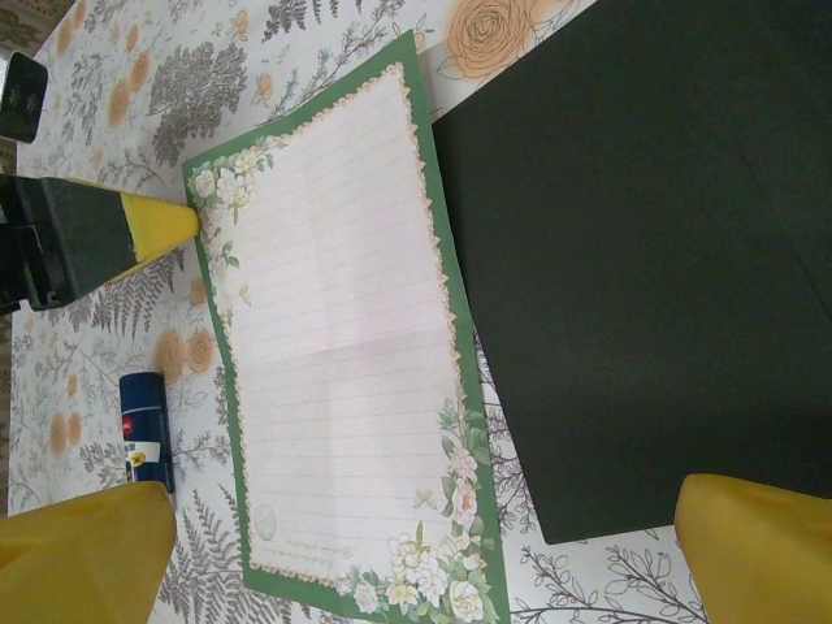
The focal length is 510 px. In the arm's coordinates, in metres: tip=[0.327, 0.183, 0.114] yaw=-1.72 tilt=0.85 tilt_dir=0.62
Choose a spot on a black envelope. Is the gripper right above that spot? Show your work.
Black envelope: pixel (637, 176)
Going straight down, the gripper lands at: (605, 446)
Offset right in the image ≈ 0.017 m
Offset up in the image ≈ 0.090 m
Image right, in the arm's axes = (cos(yaw), sin(yaw)) = (cos(-1.72), sin(-1.72)) = (-0.149, -0.989)
Image up, in the arm's axes = (-sin(yaw), cos(yaw)) = (0.989, -0.149)
Move = offset right × image right + offset up × image up = 0.017 × (-0.149, -0.989) + 0.090 × (0.989, -0.149) = (0.086, -0.030) m
Target = tip + move = (0.327, 0.183) + (0.086, -0.030) = (0.413, 0.153) m
Length of the move = √(0.086² + (-0.030)²) = 0.091 m
Lined up (within 0.02 m)? 0.091 ≥ 0.02, so no
